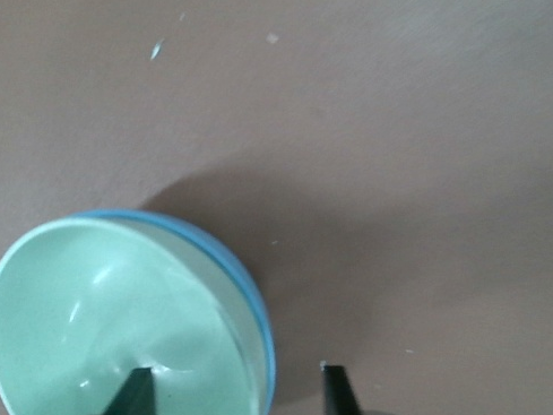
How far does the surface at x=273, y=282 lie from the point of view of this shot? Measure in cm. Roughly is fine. I'd estimate 22 cm.
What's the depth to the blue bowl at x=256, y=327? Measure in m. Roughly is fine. 0.18 m.
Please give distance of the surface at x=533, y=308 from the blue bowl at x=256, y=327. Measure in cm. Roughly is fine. Close to 13 cm.
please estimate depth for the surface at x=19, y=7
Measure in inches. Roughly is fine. Its depth is about 9 in.
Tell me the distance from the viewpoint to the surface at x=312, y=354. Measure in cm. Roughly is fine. 23 cm or so.
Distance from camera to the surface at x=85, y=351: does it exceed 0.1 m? yes
